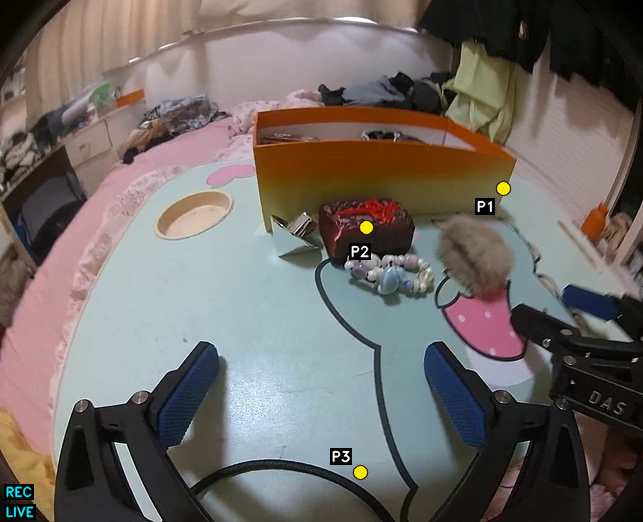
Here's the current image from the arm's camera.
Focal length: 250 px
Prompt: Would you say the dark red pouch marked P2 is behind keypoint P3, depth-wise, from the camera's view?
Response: yes

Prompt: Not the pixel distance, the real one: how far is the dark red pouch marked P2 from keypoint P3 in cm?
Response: about 12.8 cm

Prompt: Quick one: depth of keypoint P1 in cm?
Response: about 19.0 cm

